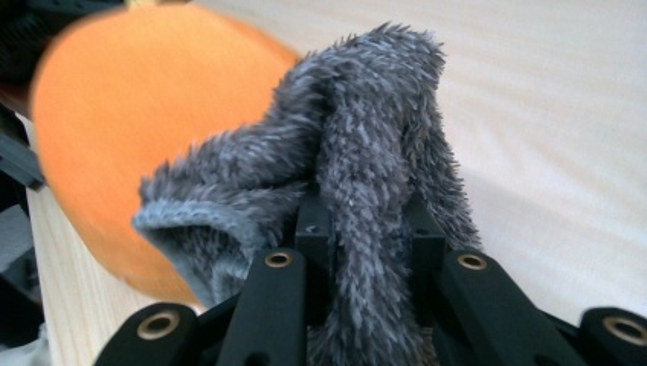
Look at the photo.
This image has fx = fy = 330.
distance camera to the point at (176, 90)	0.11 metres
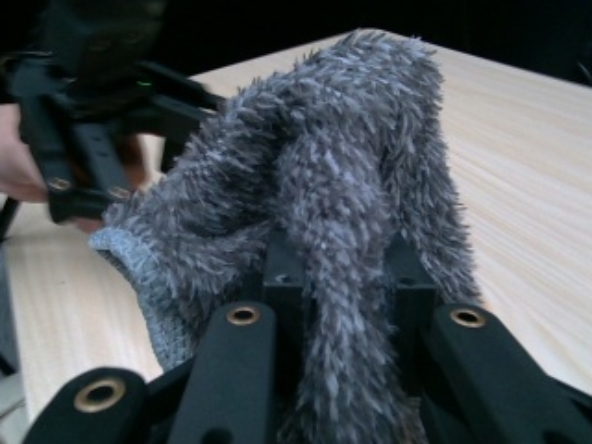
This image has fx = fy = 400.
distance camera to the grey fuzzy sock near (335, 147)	0.09 metres
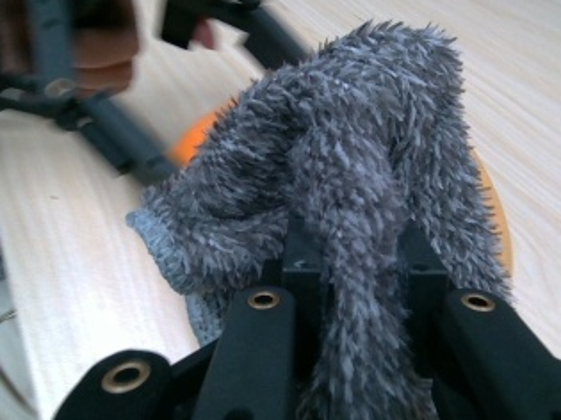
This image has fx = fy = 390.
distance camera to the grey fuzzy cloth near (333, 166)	0.08 metres
